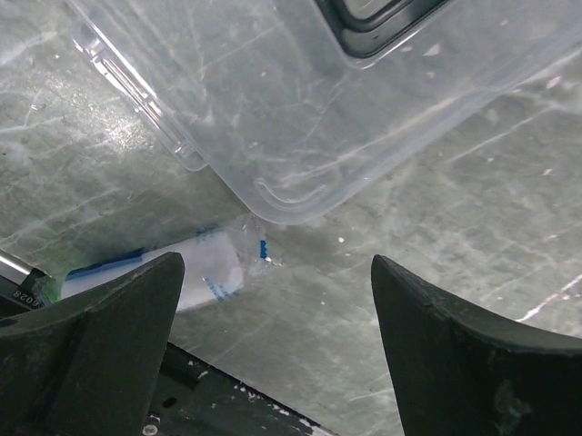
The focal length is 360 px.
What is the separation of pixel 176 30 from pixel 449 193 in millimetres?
155

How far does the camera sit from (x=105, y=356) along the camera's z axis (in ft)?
0.288

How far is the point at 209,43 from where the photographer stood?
0.476ft

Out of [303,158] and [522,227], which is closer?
[303,158]

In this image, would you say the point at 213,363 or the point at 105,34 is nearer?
the point at 105,34

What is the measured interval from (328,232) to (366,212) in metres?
0.023

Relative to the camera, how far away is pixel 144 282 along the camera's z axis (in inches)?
4.46

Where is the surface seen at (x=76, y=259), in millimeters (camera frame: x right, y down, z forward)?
(-109, 20, 181)

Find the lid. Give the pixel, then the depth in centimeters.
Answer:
(300, 109), 16.2 centimeters

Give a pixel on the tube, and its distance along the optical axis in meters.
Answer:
(195, 273), 0.169 meters

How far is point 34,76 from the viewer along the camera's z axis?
0.466 ft

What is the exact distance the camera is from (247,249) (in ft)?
0.630

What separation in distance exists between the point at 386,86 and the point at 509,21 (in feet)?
0.200

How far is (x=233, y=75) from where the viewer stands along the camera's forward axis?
0.152 meters

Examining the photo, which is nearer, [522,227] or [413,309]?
[413,309]

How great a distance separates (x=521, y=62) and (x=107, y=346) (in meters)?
0.204

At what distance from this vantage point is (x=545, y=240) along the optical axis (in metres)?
0.218

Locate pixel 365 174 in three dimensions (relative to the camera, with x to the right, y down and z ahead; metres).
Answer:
(0.038, -0.023, 0.182)

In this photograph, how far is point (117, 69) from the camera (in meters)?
0.145
